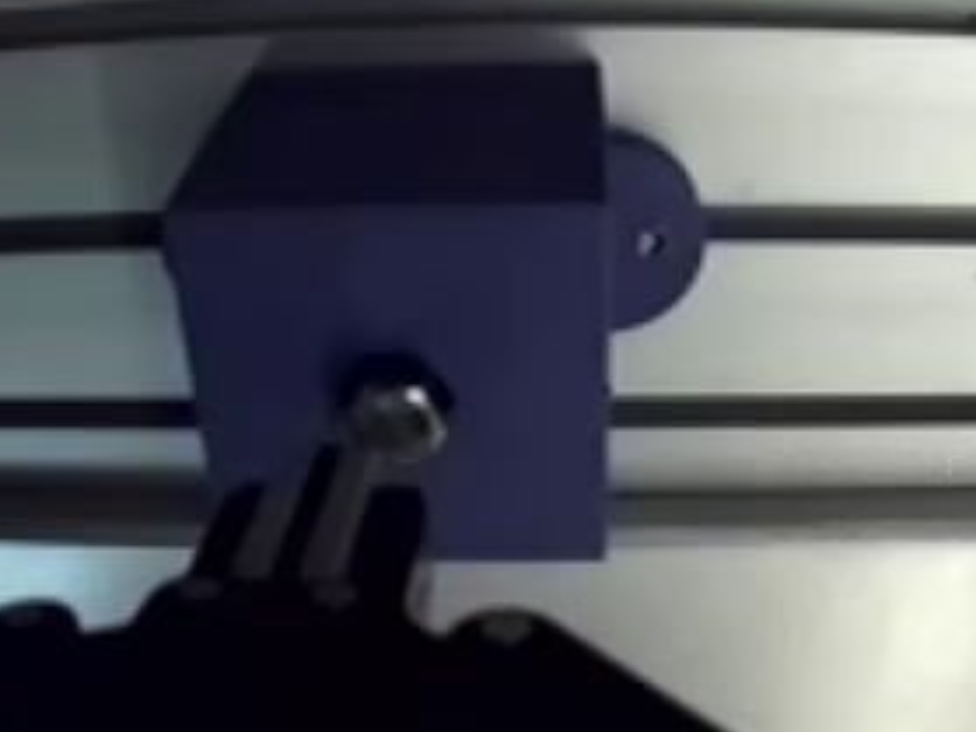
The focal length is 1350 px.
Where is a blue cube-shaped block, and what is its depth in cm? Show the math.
Position in the image: (386, 201)
Endpoints: (180, 311), (606, 311)
Apparent size = 606 − 180 = 426 px
Actual size ≈ 7.3 cm
Depth = focal length × actual size ÷ apparent size = 1350 × 7.3 ÷ 426 = 23.1 cm
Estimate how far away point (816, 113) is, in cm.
28.0
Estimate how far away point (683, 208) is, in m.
0.283
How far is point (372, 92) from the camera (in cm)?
26.1
